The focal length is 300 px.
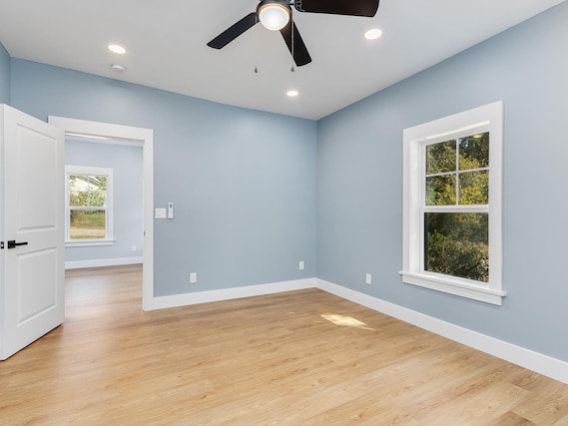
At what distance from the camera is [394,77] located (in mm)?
3313

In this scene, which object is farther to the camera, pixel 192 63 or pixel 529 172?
pixel 192 63

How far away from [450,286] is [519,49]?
2108 millimetres

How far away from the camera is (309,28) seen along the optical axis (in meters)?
2.46

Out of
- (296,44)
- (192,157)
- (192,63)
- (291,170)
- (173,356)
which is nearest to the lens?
(296,44)

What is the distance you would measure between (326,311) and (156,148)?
295cm

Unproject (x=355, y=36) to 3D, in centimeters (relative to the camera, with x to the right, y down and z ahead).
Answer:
(62, -152, 256)

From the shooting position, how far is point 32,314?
2.77m

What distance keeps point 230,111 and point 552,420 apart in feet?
14.2

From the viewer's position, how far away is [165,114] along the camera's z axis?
3812 mm

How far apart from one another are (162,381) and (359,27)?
3134 millimetres

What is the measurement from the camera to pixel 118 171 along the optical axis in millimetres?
6927

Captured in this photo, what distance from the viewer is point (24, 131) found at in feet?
8.72

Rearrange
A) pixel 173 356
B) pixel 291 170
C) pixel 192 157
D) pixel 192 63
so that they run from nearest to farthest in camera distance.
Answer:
1. pixel 173 356
2. pixel 192 63
3. pixel 192 157
4. pixel 291 170

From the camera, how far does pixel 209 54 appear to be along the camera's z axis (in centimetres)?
290

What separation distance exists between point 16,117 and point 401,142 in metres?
3.70

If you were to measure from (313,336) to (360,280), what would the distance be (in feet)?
4.30

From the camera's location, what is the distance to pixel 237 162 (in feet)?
14.1

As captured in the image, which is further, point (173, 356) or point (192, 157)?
point (192, 157)

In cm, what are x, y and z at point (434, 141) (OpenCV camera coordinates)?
(161, -77, 317)

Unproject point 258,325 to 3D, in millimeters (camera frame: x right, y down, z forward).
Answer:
(-279, 1225, 3244)

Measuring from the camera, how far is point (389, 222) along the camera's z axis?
3.57 metres
